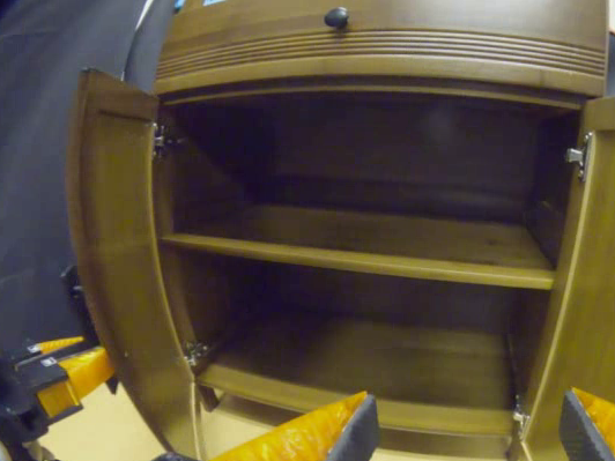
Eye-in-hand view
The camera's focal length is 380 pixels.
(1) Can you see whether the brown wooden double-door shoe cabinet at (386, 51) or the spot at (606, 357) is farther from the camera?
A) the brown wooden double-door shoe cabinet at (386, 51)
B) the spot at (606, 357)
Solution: A
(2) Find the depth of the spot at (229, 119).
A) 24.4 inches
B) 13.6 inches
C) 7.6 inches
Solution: A
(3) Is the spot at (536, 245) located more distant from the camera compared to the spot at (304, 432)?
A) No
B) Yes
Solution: B
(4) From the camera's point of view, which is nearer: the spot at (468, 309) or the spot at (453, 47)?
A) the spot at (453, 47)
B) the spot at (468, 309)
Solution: A
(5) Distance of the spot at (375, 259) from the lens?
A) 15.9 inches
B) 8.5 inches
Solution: A
